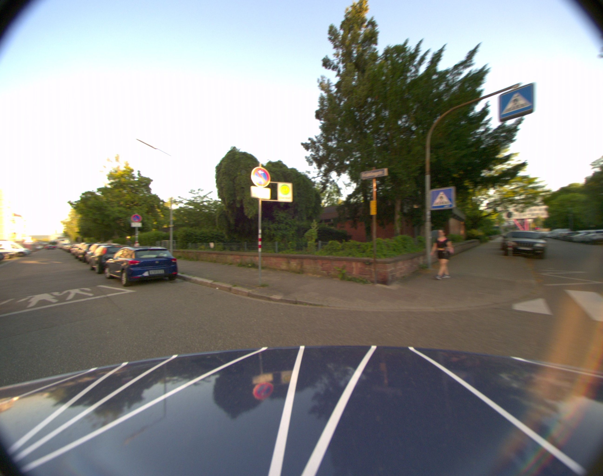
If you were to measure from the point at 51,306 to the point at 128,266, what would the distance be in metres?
1.96

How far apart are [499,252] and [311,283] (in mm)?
17672

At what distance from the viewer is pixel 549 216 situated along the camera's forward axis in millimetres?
64987

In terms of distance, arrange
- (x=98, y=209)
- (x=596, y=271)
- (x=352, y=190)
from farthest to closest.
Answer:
1. (x=98, y=209)
2. (x=352, y=190)
3. (x=596, y=271)

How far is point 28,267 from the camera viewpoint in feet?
53.8

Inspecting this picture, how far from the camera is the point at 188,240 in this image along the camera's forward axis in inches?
674

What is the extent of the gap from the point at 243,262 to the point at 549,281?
1211cm

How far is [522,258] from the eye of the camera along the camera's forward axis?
13.3m

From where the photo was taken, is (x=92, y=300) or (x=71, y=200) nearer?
(x=92, y=300)

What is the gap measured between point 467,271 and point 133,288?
13371 mm

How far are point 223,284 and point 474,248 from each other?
935 inches

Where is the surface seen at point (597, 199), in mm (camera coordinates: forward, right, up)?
(33771, 47012, 6478)

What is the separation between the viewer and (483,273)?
27.4ft

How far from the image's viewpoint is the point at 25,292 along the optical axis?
305 inches

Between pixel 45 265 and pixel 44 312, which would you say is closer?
pixel 44 312

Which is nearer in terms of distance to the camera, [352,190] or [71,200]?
[352,190]

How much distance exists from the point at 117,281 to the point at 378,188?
1371 cm

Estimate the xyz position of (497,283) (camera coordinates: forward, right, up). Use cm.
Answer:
(690, 634, -141)

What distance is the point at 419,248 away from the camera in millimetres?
10087

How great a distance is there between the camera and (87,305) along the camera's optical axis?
19.4 feet

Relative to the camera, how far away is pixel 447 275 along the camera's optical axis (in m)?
7.21

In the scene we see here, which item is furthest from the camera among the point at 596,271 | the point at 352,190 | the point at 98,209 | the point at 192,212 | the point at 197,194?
the point at 98,209

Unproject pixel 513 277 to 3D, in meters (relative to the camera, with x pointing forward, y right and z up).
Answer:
(7.76, 7.72, -1.34)
